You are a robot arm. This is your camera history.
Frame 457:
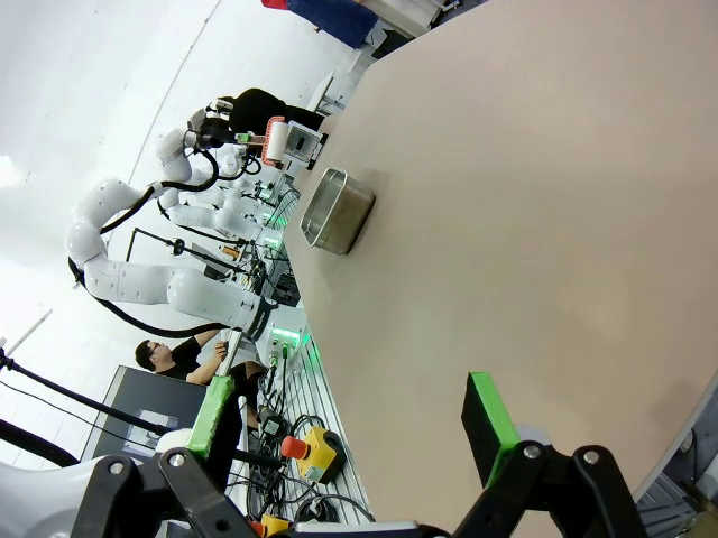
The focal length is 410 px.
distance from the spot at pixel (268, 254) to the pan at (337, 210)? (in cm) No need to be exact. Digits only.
178
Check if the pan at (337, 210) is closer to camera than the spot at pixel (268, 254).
yes
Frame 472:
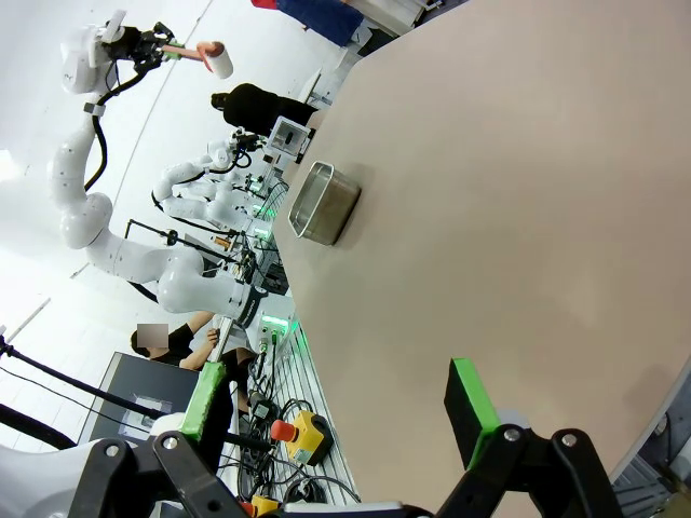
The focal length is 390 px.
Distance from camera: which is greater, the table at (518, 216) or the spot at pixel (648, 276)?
table at (518, 216)
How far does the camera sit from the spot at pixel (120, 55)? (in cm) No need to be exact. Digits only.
67
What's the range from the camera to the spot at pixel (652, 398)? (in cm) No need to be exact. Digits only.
14
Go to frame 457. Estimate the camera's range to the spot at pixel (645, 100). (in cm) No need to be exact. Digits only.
21
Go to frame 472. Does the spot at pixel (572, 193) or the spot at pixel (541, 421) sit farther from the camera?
spot at pixel (572, 193)
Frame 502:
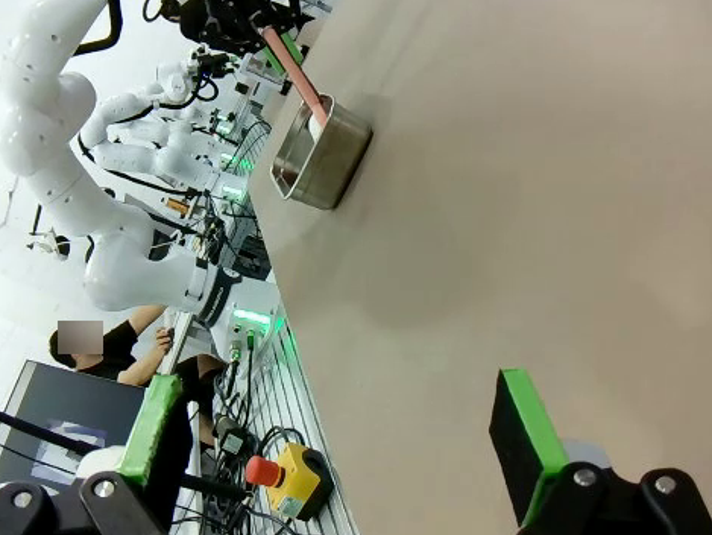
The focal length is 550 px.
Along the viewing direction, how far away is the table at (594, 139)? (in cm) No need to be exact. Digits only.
28
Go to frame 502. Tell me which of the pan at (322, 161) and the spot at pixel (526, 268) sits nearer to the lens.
spot at pixel (526, 268)
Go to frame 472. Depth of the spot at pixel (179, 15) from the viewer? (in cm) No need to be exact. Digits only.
430
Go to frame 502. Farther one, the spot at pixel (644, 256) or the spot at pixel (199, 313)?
spot at pixel (199, 313)
